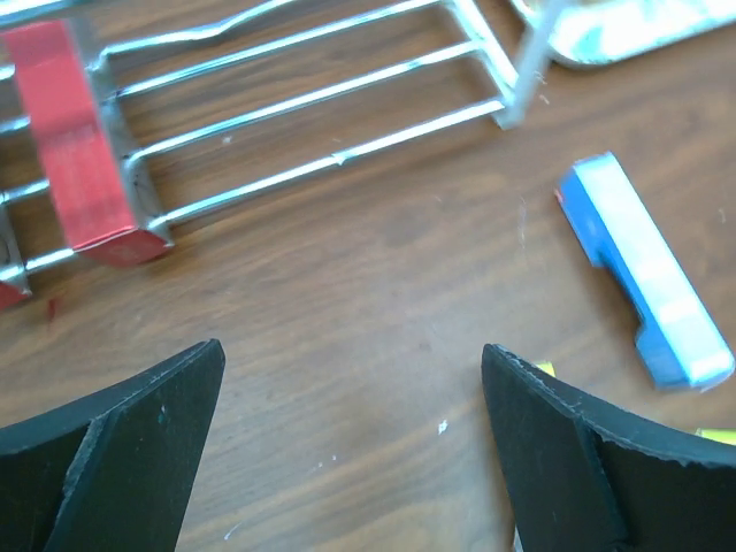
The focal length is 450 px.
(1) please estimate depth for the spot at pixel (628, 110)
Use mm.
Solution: 375 mm
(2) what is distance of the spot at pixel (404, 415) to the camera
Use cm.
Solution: 29.7 cm
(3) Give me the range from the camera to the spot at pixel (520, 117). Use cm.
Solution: 36.0 cm
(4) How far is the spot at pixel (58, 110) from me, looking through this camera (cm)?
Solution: 27.3 cm
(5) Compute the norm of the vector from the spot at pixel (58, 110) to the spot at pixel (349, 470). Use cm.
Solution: 28.9 cm
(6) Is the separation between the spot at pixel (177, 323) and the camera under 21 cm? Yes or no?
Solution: no
